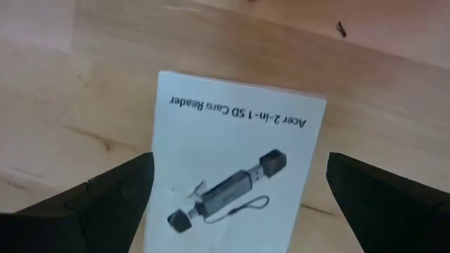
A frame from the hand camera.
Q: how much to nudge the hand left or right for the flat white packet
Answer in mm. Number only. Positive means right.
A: -4
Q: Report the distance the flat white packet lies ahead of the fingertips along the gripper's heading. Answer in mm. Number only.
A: 23
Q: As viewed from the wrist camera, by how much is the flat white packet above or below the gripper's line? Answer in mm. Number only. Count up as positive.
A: -13
